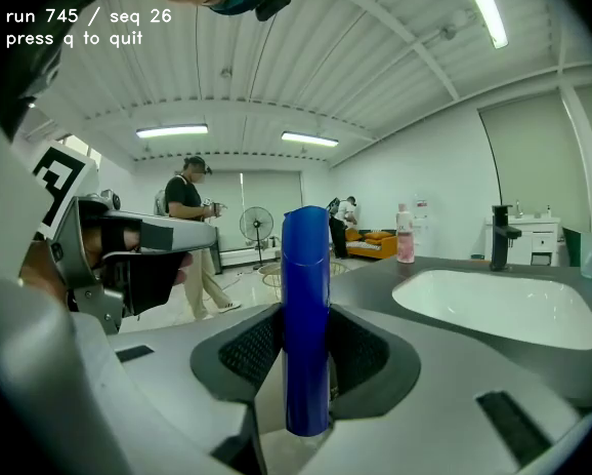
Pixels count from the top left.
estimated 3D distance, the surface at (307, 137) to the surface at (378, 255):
2.5 meters
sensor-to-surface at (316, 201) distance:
4.5 meters
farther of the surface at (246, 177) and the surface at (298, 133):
The surface at (246, 177)
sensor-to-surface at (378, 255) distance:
2.6 meters
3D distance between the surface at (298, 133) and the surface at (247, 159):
1.9 meters
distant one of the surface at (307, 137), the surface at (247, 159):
The surface at (247, 159)
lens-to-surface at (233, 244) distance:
3.9 meters
